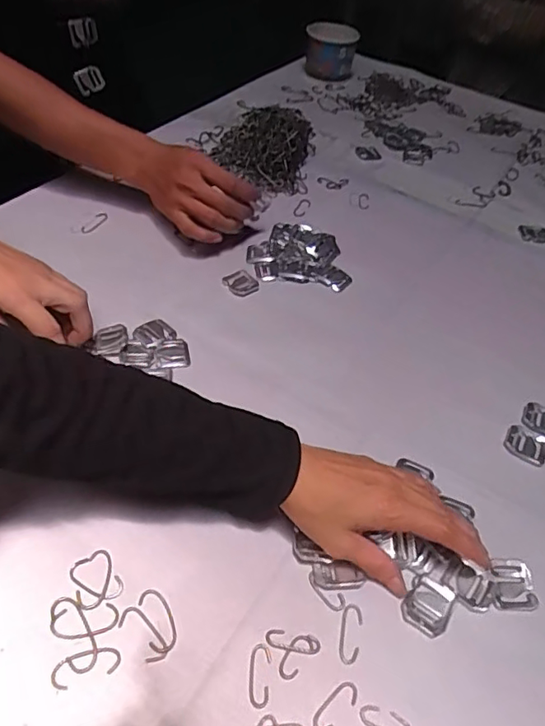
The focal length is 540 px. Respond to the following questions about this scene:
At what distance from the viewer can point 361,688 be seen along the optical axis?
1.102 ft

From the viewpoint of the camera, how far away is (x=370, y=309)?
0.574 m

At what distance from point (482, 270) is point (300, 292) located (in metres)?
0.223

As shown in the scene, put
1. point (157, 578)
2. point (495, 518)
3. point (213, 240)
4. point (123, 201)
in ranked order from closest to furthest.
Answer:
point (157, 578) < point (495, 518) < point (213, 240) < point (123, 201)

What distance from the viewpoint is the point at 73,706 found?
0.315 m

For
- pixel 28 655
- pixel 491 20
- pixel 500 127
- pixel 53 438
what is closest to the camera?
pixel 53 438

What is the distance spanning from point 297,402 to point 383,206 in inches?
14.03

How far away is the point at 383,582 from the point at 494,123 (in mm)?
837

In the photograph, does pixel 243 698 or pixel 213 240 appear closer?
pixel 243 698

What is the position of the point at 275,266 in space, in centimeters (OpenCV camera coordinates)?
(0.3, -10.8, 60.5)

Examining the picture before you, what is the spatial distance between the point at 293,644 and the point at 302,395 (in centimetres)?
20.9

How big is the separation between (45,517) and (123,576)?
0.073m

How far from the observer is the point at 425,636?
1.178ft

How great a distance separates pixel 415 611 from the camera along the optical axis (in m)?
0.368

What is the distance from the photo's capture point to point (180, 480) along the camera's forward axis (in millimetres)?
344

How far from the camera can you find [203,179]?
57.6cm

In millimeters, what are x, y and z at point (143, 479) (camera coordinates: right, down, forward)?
(-81, 73, 340)

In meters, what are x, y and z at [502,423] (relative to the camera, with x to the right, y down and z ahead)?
(0.205, 0.054, 0.485)

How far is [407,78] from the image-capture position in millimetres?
1014

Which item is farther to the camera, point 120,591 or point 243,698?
point 120,591

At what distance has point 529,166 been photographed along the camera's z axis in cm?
82.4

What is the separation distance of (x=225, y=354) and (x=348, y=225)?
0.865ft

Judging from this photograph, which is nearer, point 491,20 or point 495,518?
point 495,518
